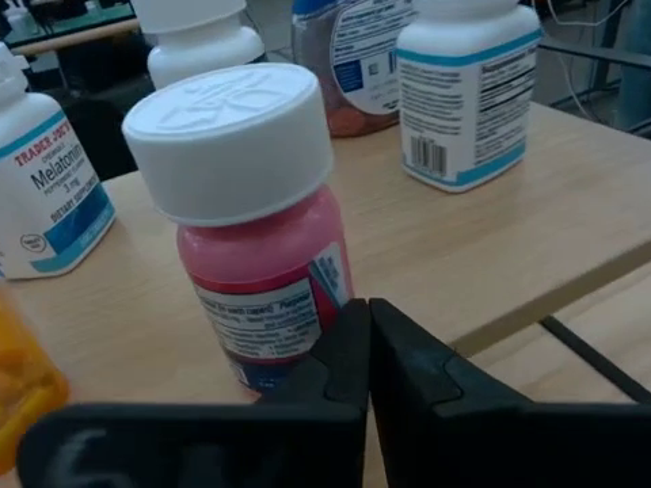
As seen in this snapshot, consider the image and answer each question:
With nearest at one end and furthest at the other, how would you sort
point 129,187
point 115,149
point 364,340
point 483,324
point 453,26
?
point 364,340 → point 483,324 → point 453,26 → point 129,187 → point 115,149

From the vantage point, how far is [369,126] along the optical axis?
9.49 inches

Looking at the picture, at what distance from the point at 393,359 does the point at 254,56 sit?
0.539ft

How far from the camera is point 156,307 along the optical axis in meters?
0.158

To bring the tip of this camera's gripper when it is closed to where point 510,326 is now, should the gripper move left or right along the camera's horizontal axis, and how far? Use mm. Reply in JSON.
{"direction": "right", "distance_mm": 44}

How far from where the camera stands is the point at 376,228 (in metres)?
0.173

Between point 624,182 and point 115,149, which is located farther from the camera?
point 115,149

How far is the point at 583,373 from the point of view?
0.874 ft

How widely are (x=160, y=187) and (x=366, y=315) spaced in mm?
49

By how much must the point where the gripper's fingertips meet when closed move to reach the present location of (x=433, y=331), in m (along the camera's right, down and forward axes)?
(0.020, 0.006, 0.018)

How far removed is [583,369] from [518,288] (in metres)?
0.180

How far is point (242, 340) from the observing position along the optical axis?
10.3 centimetres

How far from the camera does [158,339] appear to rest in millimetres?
145

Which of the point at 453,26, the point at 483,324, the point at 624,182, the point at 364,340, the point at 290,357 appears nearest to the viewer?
the point at 364,340

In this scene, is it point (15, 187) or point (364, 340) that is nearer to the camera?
point (364, 340)

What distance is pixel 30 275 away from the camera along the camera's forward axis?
18.3 centimetres

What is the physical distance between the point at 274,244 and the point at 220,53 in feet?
0.424

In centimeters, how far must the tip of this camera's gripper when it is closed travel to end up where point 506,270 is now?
5.8

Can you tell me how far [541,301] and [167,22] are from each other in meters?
0.170

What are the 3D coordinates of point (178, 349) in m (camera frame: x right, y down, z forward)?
(-0.047, 0.033, 0.140)

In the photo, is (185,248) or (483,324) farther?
(483,324)

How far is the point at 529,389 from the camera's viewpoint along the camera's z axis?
264mm

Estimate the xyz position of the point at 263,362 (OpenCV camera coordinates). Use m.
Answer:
(-0.015, 0.029, 0.106)

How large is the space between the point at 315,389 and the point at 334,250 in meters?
0.041

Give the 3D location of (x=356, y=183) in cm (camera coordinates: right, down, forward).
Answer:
(1.4, -2.8, 20.3)

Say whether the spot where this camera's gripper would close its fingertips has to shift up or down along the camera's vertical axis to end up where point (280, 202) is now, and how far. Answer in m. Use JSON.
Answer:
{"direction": "up", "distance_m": 0.028}

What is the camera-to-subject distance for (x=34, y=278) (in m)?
0.186
